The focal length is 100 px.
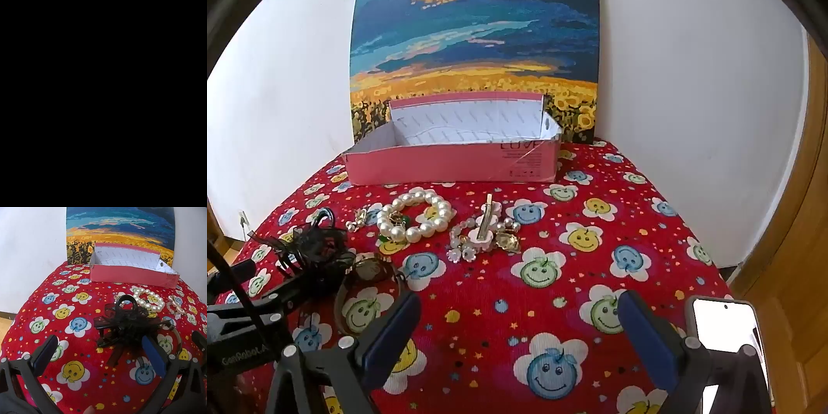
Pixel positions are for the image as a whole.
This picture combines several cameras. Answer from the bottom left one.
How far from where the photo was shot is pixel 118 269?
0.22m

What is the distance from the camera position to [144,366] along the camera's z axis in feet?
0.33

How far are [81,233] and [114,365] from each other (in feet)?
1.41

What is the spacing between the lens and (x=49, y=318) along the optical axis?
0.15 metres

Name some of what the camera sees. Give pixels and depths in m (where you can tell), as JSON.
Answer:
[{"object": "brown-strapped watch", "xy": [178, 336], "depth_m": 0.127}, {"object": "open pink box", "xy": [132, 277], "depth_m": 0.230}, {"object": "pearl bracelet", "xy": [149, 301]}, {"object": "dark lace bow", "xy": [122, 325]}]

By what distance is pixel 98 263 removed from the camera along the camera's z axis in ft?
1.17

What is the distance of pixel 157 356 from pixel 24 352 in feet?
0.55

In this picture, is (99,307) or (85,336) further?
(99,307)

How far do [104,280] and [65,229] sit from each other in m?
0.34

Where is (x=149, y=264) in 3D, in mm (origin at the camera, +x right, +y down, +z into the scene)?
(197, -195, 351)

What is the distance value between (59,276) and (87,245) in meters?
0.18

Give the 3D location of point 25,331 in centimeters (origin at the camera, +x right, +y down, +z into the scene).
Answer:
(-13.5, 3.7, 12.8)

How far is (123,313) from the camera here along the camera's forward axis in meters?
0.11

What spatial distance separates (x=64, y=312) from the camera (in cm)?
16.5

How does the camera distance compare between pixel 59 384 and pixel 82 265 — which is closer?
pixel 59 384

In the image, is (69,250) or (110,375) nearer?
(110,375)

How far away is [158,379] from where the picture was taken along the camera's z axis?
3.38 inches

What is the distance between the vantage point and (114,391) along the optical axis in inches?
3.16
